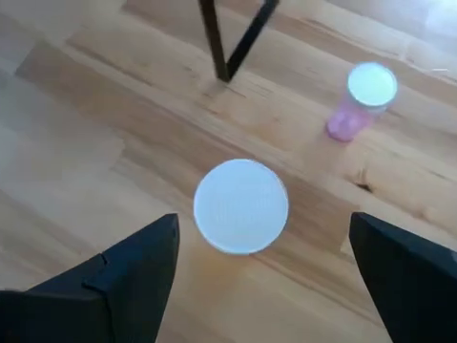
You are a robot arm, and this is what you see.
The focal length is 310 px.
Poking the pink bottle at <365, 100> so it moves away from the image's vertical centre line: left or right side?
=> left
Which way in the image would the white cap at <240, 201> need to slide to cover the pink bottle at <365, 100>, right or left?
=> right
